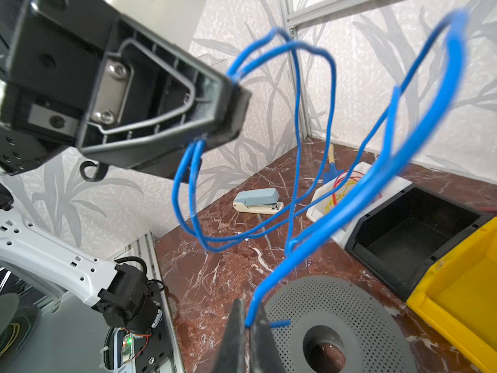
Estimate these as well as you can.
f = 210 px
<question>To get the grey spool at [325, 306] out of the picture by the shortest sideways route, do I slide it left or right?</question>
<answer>Right.</answer>
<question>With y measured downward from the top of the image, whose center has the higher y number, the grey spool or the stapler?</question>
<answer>The grey spool.</answer>
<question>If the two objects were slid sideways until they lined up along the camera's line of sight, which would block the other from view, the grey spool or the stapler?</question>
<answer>The grey spool.</answer>
